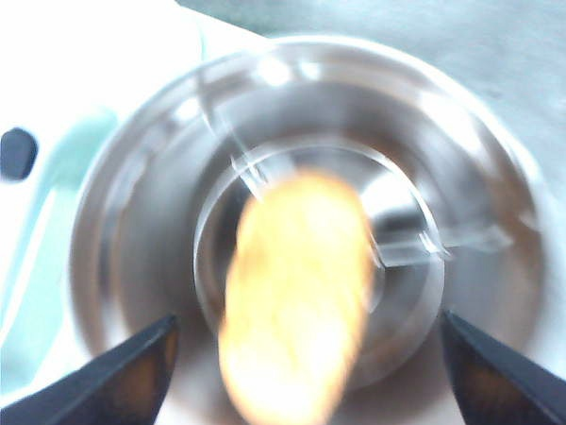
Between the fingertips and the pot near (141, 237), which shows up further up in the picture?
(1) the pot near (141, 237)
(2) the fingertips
1
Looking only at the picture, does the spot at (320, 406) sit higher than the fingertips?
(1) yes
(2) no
2
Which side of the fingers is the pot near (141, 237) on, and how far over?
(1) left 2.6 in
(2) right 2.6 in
1
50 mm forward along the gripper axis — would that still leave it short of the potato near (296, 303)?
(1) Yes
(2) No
2
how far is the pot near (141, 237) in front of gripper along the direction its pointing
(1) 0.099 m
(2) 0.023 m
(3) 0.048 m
3
